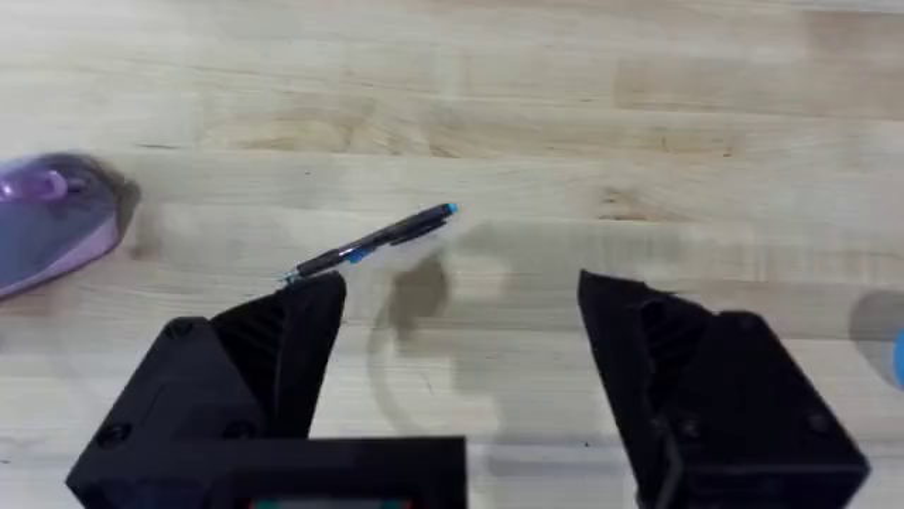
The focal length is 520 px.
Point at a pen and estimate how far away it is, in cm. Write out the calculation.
Pixel: (428, 219)
Endpoints: (284, 282), (457, 208)
Apparent size = √((457 - 284)² + (282 - 208)²) = 188 px
Real size ≈ 14.7 cm
Depth = focal length · real size / apparent size = 520 · 14.7 / 188 = 40.7 cm
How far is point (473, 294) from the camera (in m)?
0.410
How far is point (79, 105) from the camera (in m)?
0.407
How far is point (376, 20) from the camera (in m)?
0.418
